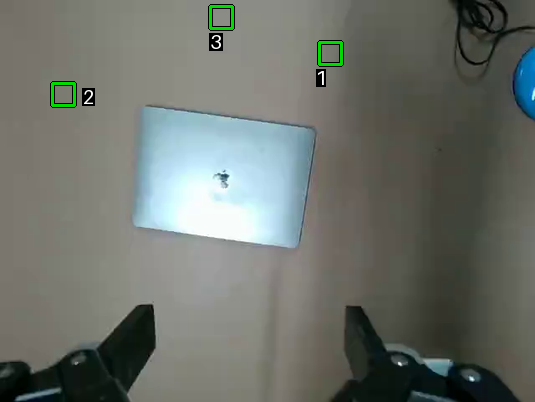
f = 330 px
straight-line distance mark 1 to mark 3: 19.2 cm
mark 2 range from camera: 56.6 cm
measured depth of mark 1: 54.9 cm
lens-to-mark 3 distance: 54.5 cm
